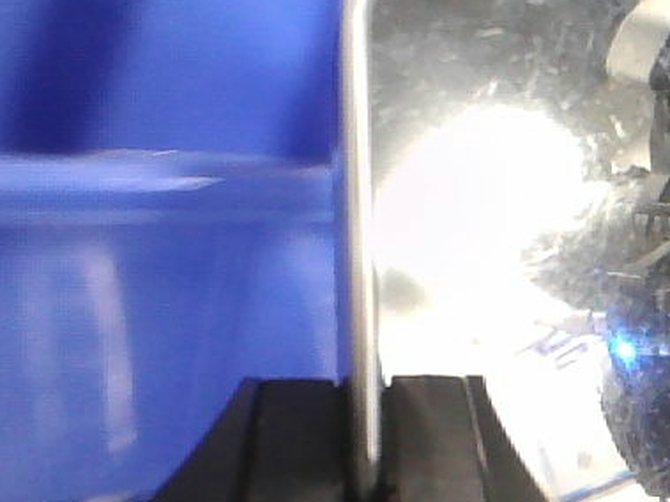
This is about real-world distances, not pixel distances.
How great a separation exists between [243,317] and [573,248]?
204 mm

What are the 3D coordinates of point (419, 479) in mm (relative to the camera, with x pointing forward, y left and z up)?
(93, -9, -24)

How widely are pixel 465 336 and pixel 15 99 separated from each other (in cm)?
53.0

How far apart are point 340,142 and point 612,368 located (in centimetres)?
7.7

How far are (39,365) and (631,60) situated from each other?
9.97 inches

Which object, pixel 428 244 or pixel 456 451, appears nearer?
pixel 456 451

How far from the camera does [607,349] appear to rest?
170 millimetres

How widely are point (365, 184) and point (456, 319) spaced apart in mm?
47

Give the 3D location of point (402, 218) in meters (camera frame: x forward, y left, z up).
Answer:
(0.157, -0.012, 0.006)

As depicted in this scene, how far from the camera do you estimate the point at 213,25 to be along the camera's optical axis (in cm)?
61.4

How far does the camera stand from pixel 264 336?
14.13 inches

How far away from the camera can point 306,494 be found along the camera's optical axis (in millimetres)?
94

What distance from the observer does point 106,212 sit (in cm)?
30.5

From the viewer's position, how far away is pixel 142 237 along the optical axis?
0.316 meters

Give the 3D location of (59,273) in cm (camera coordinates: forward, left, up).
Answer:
(32.1, 10.0, -0.8)

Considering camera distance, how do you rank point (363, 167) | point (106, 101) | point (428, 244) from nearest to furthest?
point (363, 167) < point (428, 244) < point (106, 101)

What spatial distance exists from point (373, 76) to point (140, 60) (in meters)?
0.492

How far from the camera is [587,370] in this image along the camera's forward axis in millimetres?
170

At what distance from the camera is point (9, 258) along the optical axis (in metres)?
0.312

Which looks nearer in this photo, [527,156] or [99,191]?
[527,156]

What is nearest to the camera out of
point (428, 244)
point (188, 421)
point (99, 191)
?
point (428, 244)

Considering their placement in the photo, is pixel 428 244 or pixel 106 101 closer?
pixel 428 244

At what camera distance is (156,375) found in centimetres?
36.4
